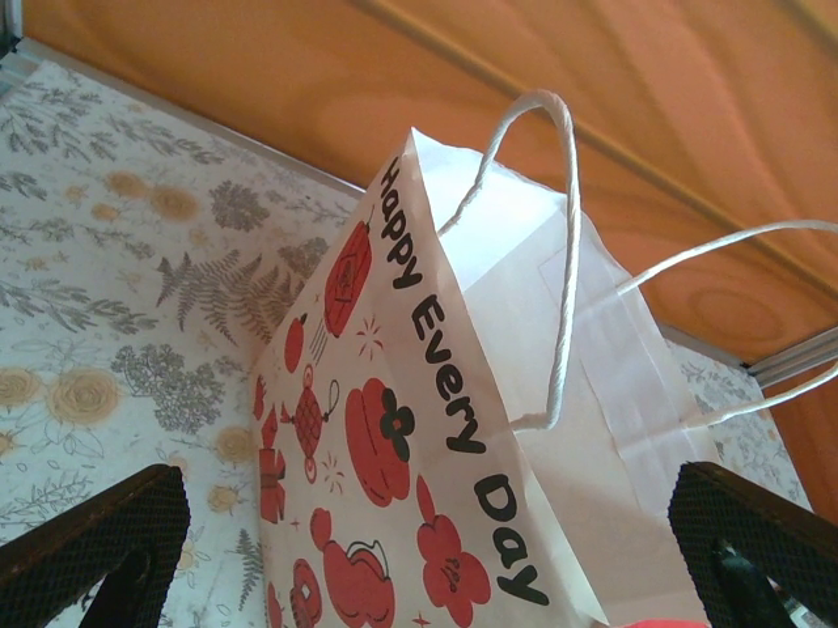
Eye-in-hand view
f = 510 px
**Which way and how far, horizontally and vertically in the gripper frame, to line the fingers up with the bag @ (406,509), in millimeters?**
8 millimeters left, then 94 millimeters down

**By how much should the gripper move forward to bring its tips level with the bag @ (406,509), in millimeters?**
81 millimeters

